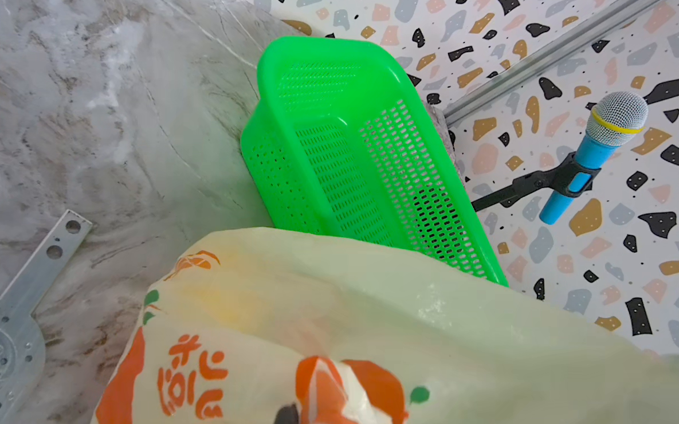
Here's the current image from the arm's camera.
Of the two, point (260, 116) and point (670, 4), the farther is point (670, 4).
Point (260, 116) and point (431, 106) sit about 56 cm from each other.
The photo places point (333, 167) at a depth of 48 cm.
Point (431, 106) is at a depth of 82 cm.
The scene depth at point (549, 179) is 53 cm.
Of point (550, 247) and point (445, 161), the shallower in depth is point (445, 161).
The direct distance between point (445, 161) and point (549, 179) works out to 15 cm.
